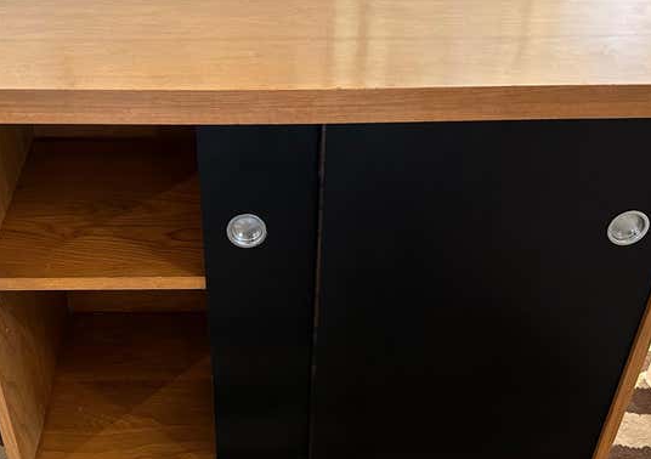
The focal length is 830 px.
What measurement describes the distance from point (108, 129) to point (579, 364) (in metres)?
0.69

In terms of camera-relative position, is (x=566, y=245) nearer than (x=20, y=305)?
Yes

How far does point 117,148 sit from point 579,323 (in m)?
0.63

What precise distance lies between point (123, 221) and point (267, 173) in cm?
25

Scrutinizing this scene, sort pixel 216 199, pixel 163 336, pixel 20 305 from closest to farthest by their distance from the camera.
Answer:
pixel 216 199 < pixel 20 305 < pixel 163 336

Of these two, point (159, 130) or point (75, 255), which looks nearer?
point (75, 255)

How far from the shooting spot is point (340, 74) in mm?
800

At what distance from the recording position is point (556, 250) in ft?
2.97

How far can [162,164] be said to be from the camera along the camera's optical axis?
109 centimetres

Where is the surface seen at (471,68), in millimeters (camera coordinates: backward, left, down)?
(-818, -143, -158)

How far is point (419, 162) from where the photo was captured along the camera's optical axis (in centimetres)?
83

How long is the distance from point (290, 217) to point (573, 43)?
0.35m

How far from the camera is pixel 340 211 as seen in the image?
863 millimetres

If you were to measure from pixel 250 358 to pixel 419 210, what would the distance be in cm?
28

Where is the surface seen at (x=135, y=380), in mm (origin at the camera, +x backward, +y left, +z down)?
(-1237, 283, 225)

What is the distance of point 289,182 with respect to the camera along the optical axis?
844mm

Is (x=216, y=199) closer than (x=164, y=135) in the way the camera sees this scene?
Yes

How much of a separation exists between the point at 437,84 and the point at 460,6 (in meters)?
0.22

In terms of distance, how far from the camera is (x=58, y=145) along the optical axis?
1.12 m

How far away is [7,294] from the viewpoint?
1.01m

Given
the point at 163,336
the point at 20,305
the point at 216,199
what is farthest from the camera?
the point at 163,336

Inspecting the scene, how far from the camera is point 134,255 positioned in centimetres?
94

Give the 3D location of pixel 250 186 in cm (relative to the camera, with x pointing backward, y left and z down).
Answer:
(-84, 8, -4)
